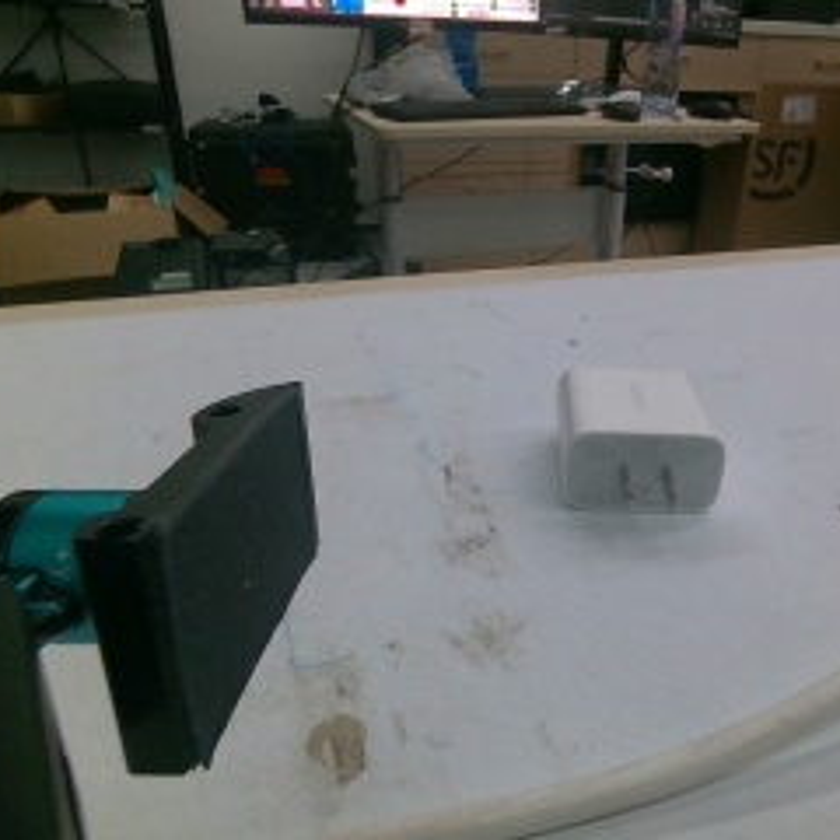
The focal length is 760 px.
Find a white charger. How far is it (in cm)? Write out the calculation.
Pixel: (638, 435)
Edge pixels: (561, 441), (722, 441)
Apparent size = 722 − 561 = 161 px
True size ≈ 4.7 cm
Depth = focal length × true size / apparent size = 760 × 4.7 / 161 = 22.2 cm
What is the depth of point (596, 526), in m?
0.226
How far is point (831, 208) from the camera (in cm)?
261.8
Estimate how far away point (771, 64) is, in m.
2.677
